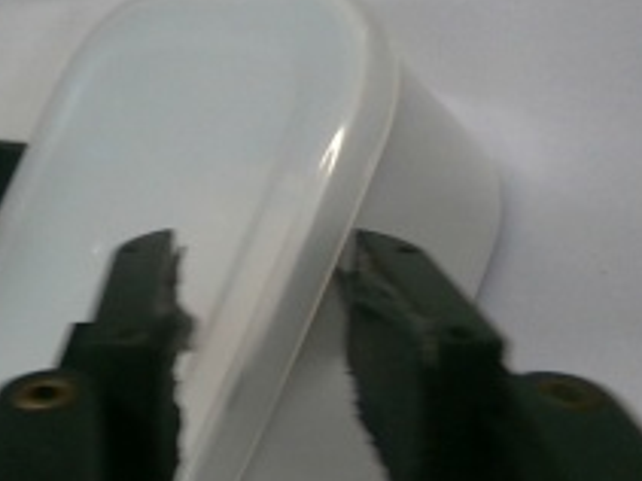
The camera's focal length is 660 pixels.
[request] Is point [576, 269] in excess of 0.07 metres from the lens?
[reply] Yep
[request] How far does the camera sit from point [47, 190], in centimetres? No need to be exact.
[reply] 16
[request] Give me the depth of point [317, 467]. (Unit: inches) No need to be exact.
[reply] 5
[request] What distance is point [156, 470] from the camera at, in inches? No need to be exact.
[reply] 3
